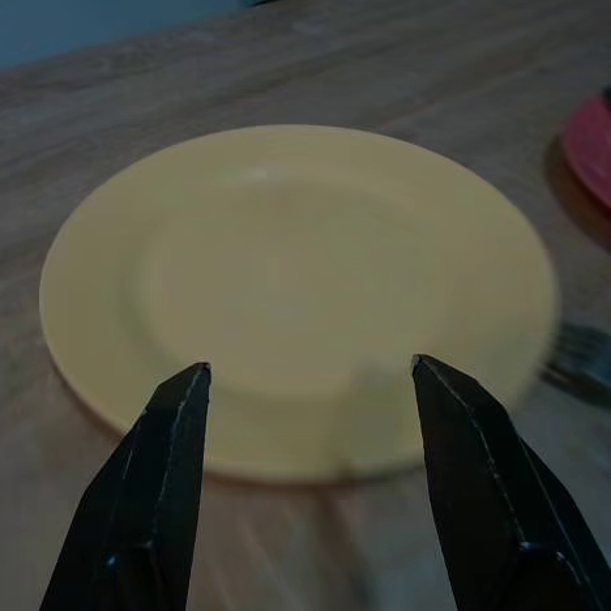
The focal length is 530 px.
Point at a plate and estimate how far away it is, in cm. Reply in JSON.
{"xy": [293, 287], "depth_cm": 23.0}
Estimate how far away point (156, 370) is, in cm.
19.5
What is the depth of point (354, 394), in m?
0.187
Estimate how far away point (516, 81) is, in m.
0.372
